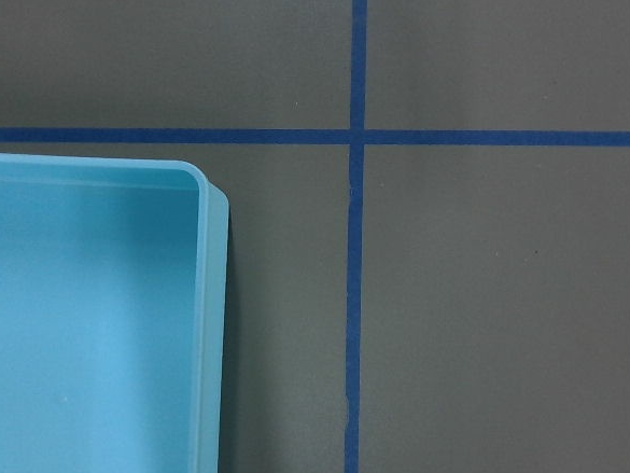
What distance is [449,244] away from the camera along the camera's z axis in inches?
13.94

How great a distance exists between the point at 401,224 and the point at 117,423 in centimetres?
24.9

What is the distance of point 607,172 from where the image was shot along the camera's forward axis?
1.150 ft

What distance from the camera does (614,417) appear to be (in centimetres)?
35.7

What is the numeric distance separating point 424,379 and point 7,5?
1.309ft

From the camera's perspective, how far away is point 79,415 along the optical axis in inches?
14.10

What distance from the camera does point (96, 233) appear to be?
35.5 cm

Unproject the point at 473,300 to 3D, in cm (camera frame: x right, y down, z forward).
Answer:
(11.3, 4.6, 35.5)

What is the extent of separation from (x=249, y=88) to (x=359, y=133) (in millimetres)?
84

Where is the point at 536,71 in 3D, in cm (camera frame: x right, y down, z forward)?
(15.6, -11.6, 34.8)

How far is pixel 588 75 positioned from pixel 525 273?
14.5 centimetres

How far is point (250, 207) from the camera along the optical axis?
0.35 meters

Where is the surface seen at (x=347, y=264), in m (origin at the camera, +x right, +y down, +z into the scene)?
(0.023, 0.020, 0.356)

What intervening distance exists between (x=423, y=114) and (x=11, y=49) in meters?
0.30

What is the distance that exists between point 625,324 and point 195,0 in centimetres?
38.2

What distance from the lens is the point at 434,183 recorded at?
352 mm

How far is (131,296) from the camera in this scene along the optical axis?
0.36 meters

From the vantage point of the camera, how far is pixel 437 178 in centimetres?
35.2
